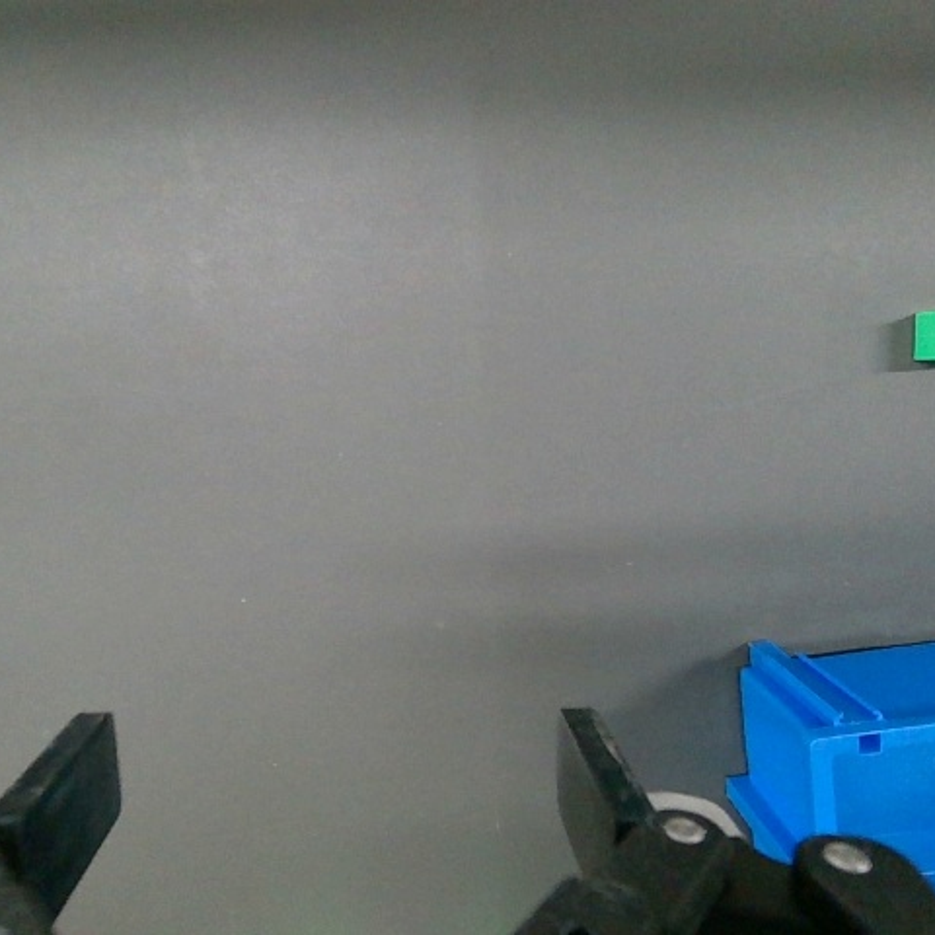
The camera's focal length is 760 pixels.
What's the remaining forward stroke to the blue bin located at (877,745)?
about 28.8 cm

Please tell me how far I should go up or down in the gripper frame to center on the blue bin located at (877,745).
down 13.0 cm

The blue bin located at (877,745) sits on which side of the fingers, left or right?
right

